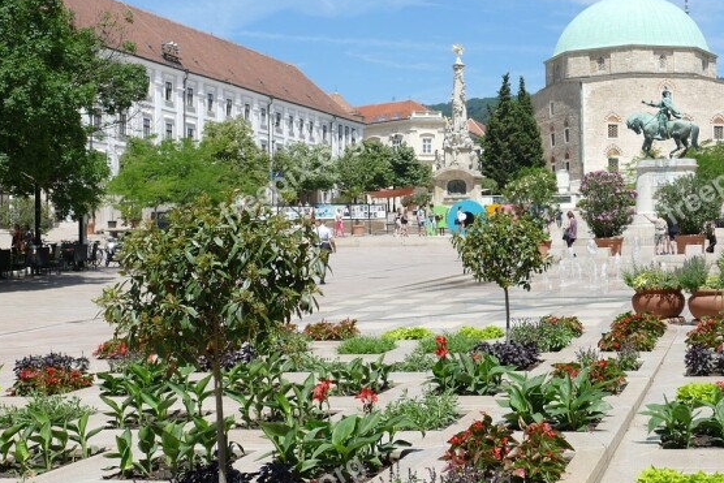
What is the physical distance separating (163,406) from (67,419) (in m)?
0.86

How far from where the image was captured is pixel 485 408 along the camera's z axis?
9968 millimetres

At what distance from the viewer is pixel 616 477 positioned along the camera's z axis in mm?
7287

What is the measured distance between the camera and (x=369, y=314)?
2060 cm

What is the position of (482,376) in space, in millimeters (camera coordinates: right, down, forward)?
(1210, 1361, 10741)

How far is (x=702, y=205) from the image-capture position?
4382 cm

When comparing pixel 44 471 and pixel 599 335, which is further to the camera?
pixel 599 335

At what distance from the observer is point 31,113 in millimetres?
28130

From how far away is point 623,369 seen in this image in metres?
11.6

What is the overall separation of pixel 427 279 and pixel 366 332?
548 inches

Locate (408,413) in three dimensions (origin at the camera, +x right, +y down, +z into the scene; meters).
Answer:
(0.39, 1.45, 9.00)

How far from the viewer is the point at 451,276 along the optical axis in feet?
104

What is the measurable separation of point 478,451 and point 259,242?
245 centimetres

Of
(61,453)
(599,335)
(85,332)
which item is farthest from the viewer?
(85,332)

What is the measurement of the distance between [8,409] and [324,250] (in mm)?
5192

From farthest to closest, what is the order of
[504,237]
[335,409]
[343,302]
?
[343,302] > [504,237] > [335,409]

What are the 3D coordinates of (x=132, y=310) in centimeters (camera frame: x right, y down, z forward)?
(-118, 35, 541)

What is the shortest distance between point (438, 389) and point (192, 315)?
5961mm

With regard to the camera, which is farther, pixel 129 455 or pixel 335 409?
pixel 335 409

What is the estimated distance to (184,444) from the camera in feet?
22.9

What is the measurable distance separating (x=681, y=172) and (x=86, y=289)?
29862mm

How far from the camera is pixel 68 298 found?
27.0m
